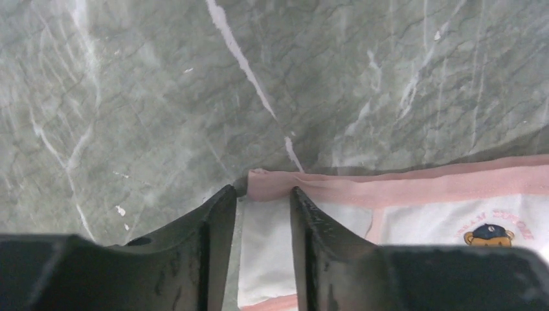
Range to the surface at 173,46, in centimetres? about 12.7 centimeters
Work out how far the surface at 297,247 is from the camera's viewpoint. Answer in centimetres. about 11.4 centimeters
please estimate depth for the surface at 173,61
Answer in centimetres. about 12.9 centimeters
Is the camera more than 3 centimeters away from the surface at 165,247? yes
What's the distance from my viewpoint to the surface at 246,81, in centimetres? about 13.3 centimeters
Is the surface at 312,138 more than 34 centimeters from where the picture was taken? no
